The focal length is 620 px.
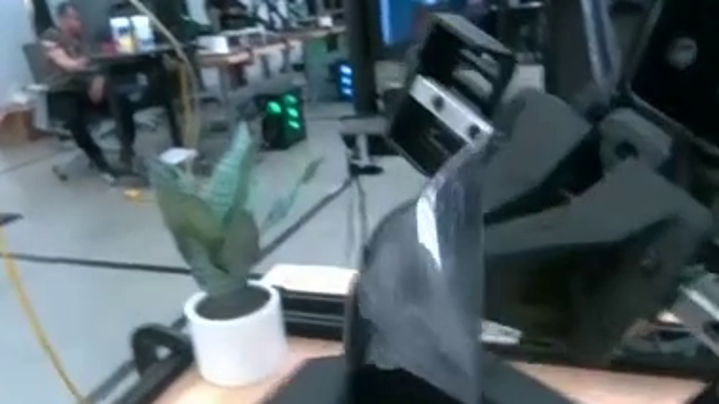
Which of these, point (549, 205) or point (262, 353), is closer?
point (549, 205)

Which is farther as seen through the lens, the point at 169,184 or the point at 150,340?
the point at 150,340

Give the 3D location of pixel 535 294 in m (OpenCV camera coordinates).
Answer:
(0.051, 0.027, 0.177)

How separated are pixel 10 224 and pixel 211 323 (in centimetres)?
403.7

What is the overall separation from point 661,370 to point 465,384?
1.851ft

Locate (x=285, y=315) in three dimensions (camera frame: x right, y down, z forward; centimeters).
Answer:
(-8.6, 13.2, 70.1)

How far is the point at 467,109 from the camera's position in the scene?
0.759ft

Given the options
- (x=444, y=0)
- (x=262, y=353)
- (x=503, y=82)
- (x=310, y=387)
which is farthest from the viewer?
(x=444, y=0)

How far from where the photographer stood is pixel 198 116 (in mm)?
4624

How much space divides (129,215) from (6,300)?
117.6cm

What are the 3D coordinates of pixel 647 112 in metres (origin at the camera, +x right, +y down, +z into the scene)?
(0.087, -0.027, 0.193)

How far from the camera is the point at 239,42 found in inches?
196.41

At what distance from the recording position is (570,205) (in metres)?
0.173

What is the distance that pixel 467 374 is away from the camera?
87mm

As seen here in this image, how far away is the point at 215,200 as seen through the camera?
56.0cm

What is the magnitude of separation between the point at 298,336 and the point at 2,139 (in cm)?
629.8

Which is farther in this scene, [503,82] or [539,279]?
[503,82]

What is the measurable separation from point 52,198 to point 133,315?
7.668 feet

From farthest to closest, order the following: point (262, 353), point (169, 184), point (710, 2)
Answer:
1. point (262, 353)
2. point (169, 184)
3. point (710, 2)

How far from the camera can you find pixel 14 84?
5.736 metres

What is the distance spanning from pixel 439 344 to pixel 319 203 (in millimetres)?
3680

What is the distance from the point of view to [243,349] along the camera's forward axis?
23.38 inches

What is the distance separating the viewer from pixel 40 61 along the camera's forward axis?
14.277 feet
